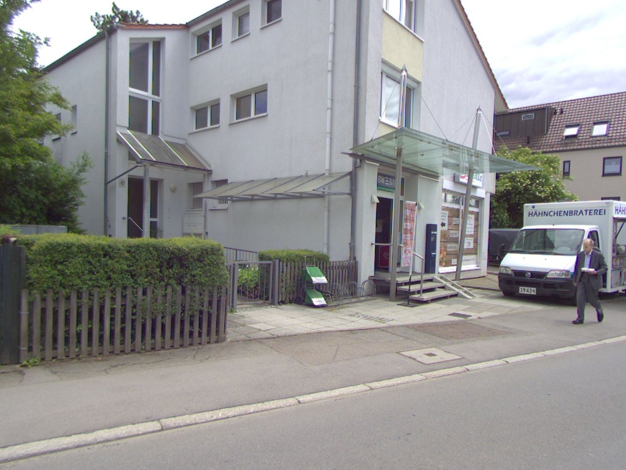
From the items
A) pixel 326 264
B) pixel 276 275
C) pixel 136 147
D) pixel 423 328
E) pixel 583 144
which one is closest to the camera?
pixel 423 328

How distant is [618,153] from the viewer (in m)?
33.1

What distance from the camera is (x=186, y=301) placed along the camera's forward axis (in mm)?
5693

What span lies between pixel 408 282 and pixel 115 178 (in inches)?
384

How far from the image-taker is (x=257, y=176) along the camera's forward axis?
1355 centimetres

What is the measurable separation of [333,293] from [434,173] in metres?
6.34

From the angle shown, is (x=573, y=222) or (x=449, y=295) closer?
(x=449, y=295)

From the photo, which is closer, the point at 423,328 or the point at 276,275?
the point at 423,328

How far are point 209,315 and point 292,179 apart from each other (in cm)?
671

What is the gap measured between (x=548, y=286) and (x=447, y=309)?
3592 mm

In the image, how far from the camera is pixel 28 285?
5444 millimetres

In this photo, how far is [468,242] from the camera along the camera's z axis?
59.5ft

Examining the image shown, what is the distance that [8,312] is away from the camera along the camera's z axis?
14.9ft

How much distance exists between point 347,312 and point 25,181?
31.0 ft

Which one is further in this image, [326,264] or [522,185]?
[522,185]

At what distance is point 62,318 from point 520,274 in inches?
438

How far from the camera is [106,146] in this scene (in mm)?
14061

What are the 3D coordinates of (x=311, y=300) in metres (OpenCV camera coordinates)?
(-0.05, 1.31, 9.09)

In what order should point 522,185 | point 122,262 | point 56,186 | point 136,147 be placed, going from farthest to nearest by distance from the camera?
point 522,185, point 136,147, point 56,186, point 122,262

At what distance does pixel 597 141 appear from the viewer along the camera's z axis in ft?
111

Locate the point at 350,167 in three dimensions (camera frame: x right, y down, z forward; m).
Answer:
(0.94, -1.68, 11.36)

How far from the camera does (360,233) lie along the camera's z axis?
37.0ft

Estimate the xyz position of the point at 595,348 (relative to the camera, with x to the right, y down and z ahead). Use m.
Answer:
(4.41, 1.72, 7.21)
